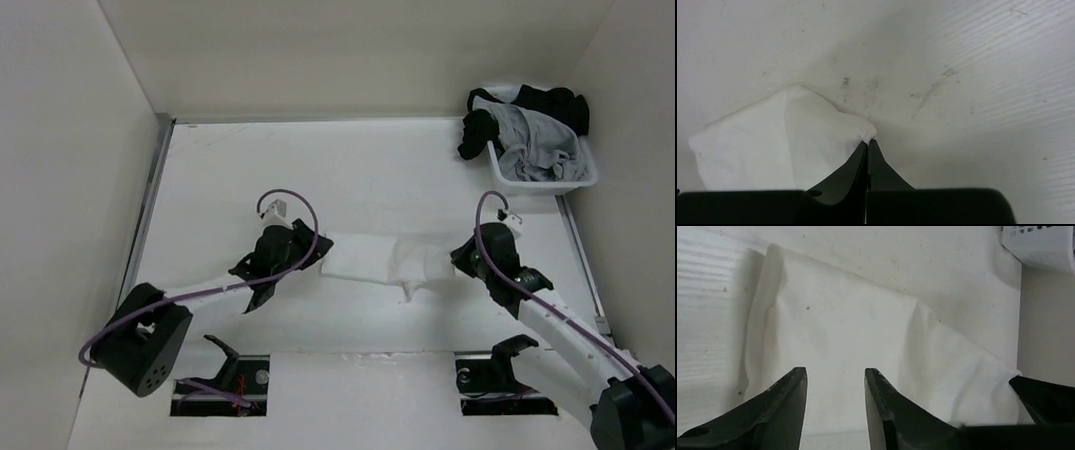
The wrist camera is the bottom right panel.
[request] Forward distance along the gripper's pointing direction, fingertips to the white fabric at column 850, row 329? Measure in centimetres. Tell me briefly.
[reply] Roughly 7.2 centimeters.
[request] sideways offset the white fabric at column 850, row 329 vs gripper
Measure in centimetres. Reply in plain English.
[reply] Roughly 0.9 centimeters right for the white fabric at column 850, row 329.
